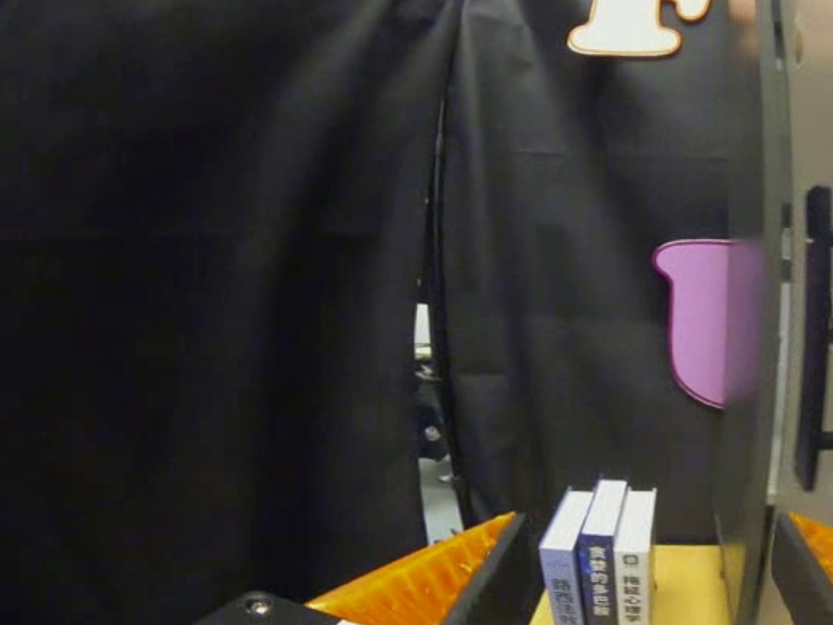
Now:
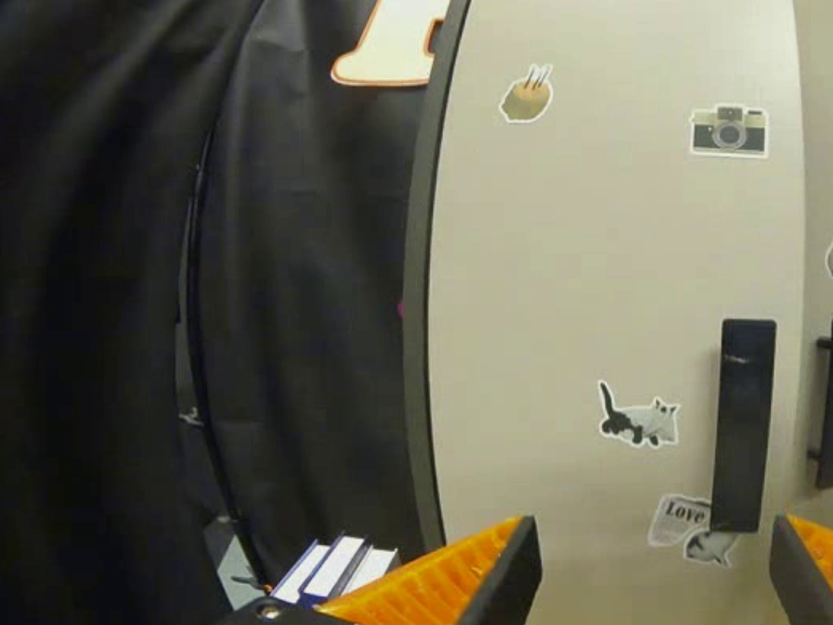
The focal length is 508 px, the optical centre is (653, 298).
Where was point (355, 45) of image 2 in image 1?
[586, 18]
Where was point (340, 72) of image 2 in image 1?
[576, 42]
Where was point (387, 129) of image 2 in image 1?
[632, 96]
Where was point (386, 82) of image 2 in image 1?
[626, 52]
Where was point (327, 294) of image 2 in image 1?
[583, 249]
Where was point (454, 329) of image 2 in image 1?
hidden
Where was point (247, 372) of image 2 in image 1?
[494, 326]
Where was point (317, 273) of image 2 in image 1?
[572, 230]
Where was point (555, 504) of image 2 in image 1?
out of view
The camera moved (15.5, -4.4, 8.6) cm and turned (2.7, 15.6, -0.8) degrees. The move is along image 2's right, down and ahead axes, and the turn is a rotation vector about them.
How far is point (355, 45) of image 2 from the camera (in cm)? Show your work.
Match in image 1: (586, 18)
Lens distortion: too large to triangulate
Depth ~ 57.3 cm
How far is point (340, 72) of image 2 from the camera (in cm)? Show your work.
Match in image 1: (576, 42)
Lens distortion: too large to triangulate
Depth ~ 56.8 cm
